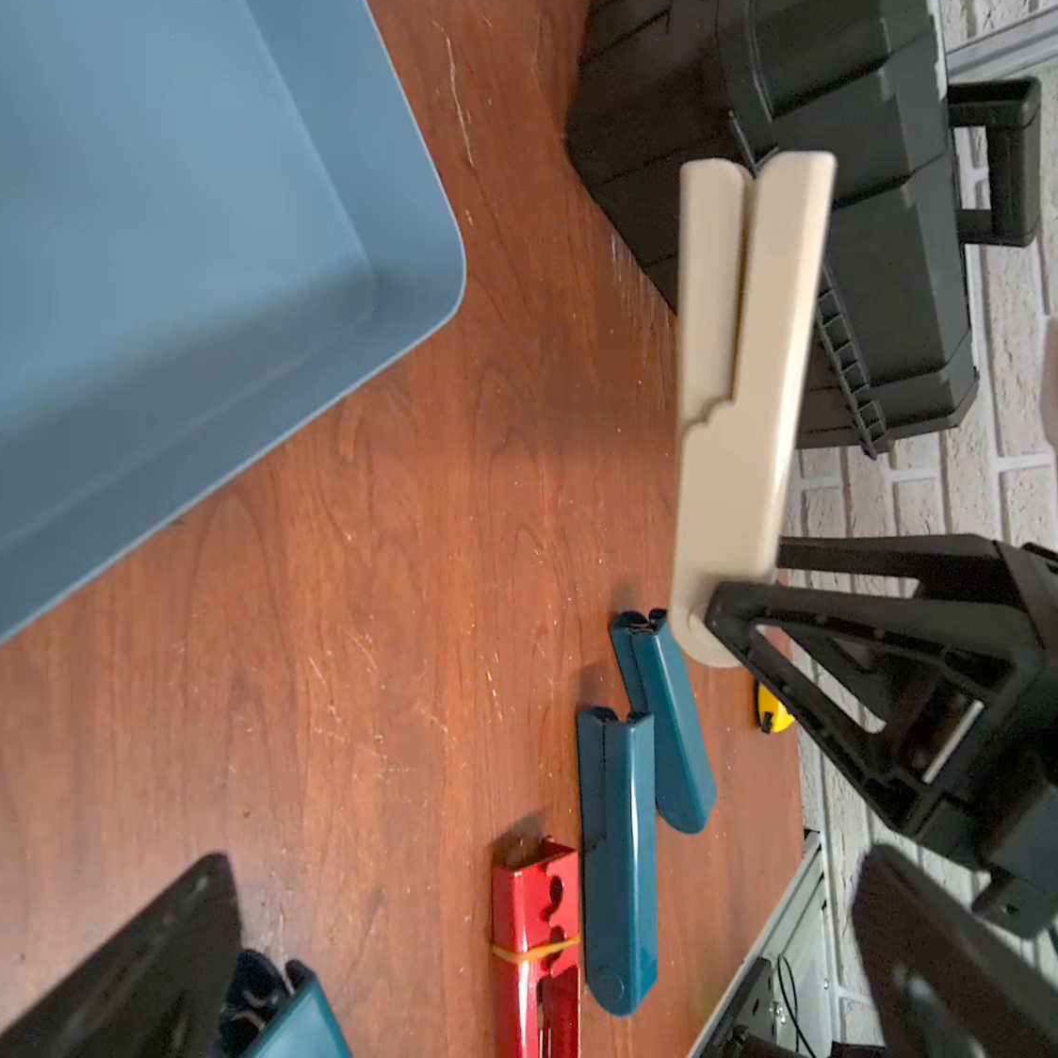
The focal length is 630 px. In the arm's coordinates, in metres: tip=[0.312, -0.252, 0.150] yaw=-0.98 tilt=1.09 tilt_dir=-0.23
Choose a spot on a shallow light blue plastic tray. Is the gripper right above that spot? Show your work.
Shallow light blue plastic tray: pixel (62, 223)
Spot straight below the gripper: (145, 758)
Error right in the picture ≈ -0.036 m
Error up in the picture ≈ 0.131 m
Picture right, in the arm's axes = (cos(yaw), sin(yaw)) = (cos(-0.98), sin(-0.98)) = (0.557, -0.830)
Picture up, in the arm's axes = (-sin(yaw), cos(yaw)) = (0.830, 0.557)
Move = error right · picture right + error up · picture up = -0.036 · (0.557, -0.830) + 0.131 · (0.830, 0.557) = (0.089, 0.103) m
Goal = tip + move = (0.312, -0.252) + (0.089, 0.103) = (0.401, -0.149) m
Distance to move = √(0.089² + 0.103²) = 0.136 m
Lined up (within 0.02 m)? 0.136 ≥ 0.02, so no
